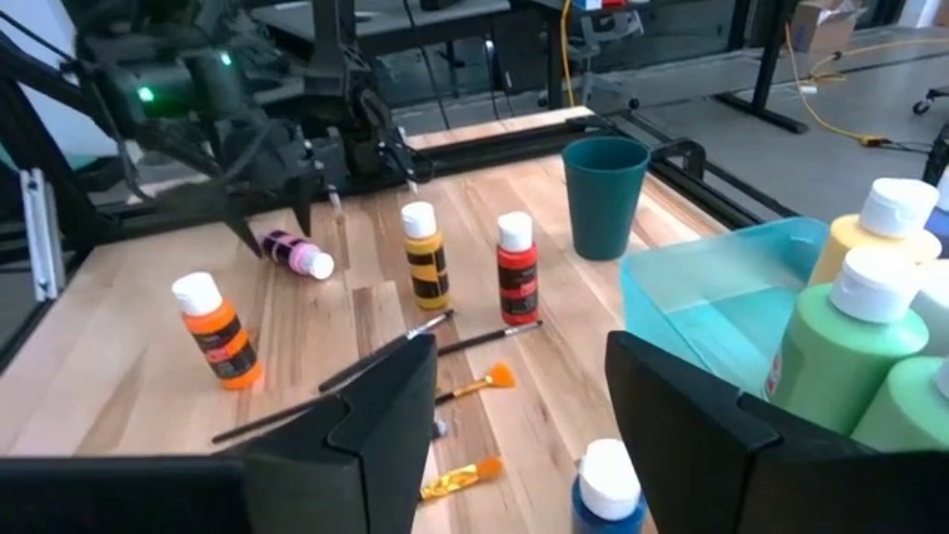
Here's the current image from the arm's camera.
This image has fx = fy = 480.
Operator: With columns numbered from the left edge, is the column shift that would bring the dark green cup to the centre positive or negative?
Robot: negative
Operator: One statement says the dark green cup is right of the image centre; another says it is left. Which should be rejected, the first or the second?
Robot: the second
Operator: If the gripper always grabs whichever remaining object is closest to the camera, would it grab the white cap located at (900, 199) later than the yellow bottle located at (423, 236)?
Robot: no
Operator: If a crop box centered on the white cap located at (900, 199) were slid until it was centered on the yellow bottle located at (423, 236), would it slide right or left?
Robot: left
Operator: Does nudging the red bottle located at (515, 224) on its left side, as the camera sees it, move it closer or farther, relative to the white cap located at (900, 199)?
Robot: closer
